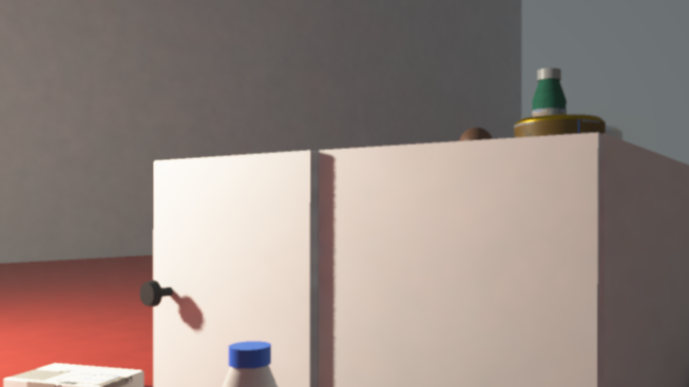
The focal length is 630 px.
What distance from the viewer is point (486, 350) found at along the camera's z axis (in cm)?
46.4

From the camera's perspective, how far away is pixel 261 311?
1.957ft

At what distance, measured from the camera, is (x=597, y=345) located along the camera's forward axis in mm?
415

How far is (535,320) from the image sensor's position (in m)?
0.442

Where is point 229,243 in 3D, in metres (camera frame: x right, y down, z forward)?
(-0.111, 0.049, 0.626)

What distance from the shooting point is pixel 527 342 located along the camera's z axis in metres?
0.445

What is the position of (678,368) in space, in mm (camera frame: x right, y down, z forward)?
(355, 186, 645)

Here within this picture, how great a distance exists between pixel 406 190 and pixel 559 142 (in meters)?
0.130

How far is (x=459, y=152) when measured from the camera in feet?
1.582

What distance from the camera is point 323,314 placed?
561 millimetres

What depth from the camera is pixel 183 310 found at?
67.0cm

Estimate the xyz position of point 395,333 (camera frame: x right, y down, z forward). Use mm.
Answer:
(41, 115, 514)

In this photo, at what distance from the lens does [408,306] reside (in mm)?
507
